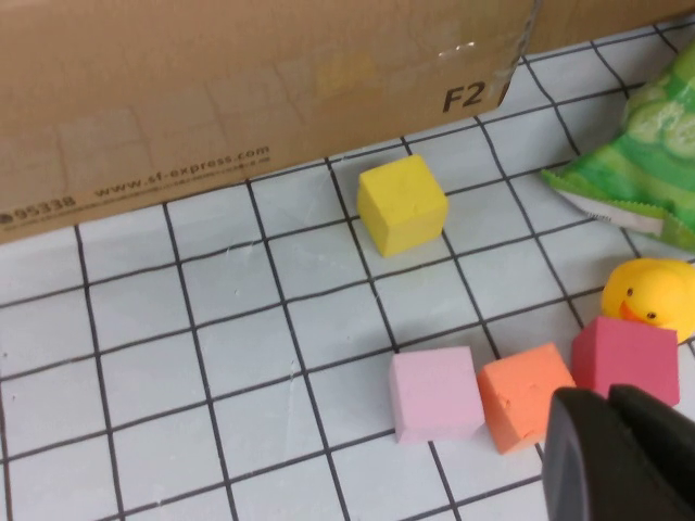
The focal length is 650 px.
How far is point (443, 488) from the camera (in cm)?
31.7
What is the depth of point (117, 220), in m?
0.381
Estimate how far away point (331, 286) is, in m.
0.365
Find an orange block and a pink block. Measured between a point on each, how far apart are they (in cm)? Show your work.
Orange block: at (517, 384), depth ≈ 30.5 cm
Pink block: at (436, 396), depth ≈ 29.9 cm
Offset across the image ≈ 3.9 cm
Depth offset = 30.5 - 29.9 = 0.6 cm
Total distance = √(offset across the image² + depth offset²) = √(3.9² + 0.6²) = 3.9 cm
